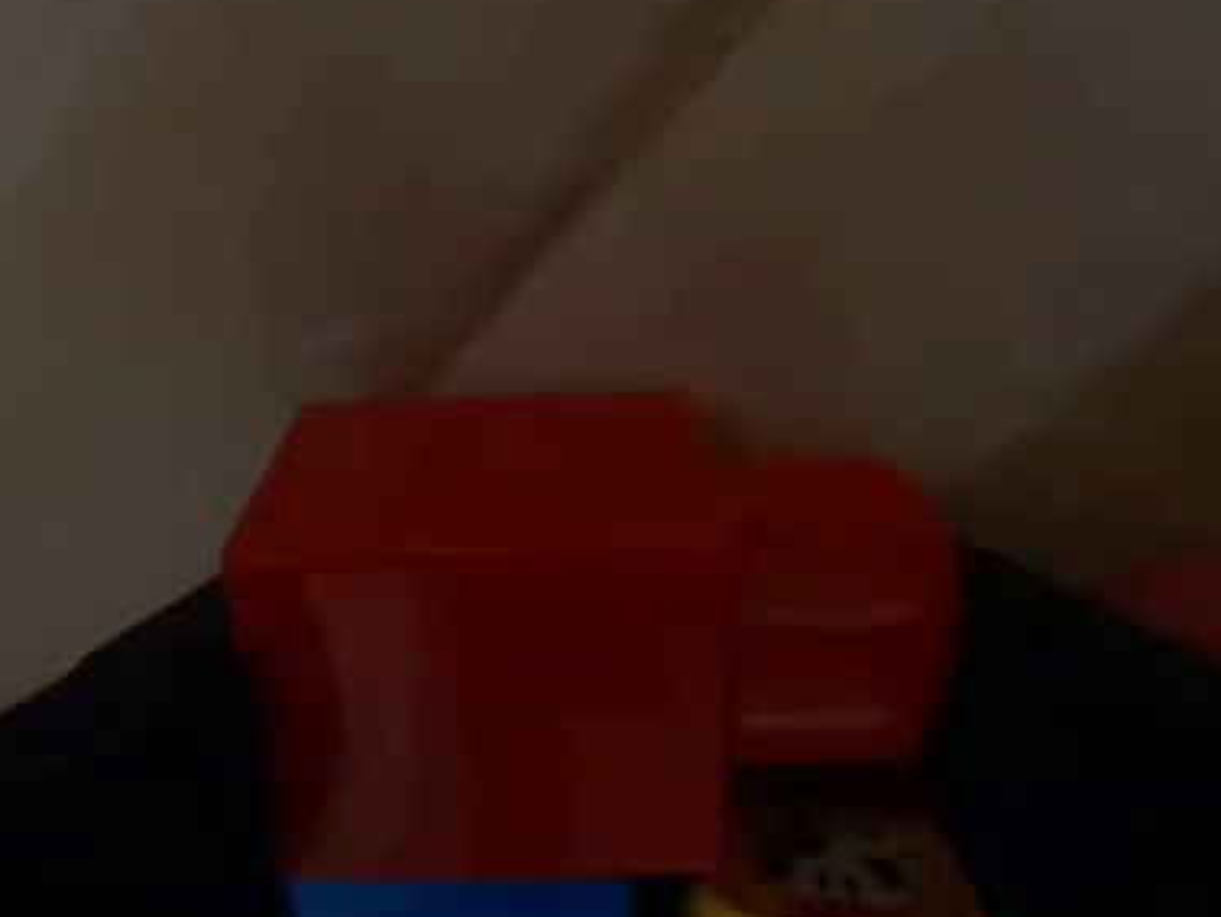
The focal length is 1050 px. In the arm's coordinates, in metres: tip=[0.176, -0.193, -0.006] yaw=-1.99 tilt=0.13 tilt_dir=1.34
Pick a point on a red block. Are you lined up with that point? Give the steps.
Red block: at (493, 630)
Where the gripper would land: (613, 571)
Error right in the image ≈ -0.007 m
Error up in the image ≈ 0.013 m (measured parallel to the ground, though from here the point appears below the landing spot)
Image right, in the arm's axes = (cos(yaw), sin(yaw)) = (cos(-1.99), sin(-1.99)) = (-0.407, -0.913)
Image up, in the arm's axes = (-sin(yaw), cos(yaw)) = (0.913, -0.407)
Move = error right × image right + error up × image up = -0.007 × (-0.407, -0.913) + 0.013 × (0.913, -0.407) = (0.015, 0.001) m
New position = tip + move = (0.176, -0.193) + (0.015, 0.001) = (0.191, -0.192) m
Distance to move = √(0.015² + 0.001²) = 0.015 m
Lined up (within 0.02 m)? 0.015 < 0.02, so yes
